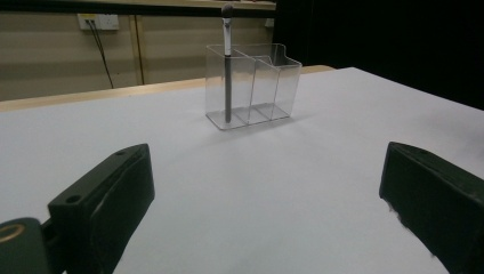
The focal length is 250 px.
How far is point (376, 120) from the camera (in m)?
0.42
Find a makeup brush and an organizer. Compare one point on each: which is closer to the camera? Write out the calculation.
Makeup brush: at (226, 17), depth ≈ 25.8 cm
Organizer: at (264, 71), depth ≈ 32.1 cm
Compare the depths: 25.8 < 32.1
Closer to the camera: makeup brush
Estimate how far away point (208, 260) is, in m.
0.18
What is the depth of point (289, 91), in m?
0.36
